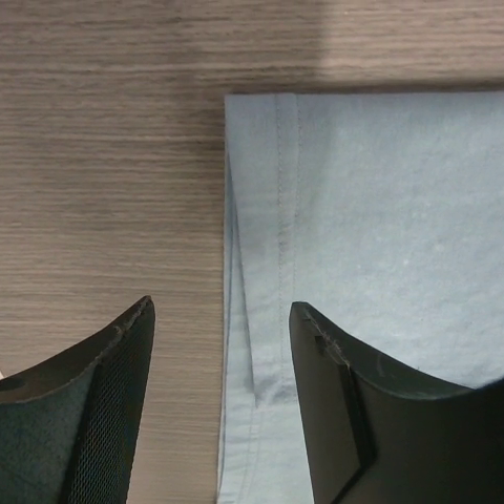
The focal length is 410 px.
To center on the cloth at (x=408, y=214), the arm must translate right.
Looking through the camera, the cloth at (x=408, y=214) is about 16.2 cm away.
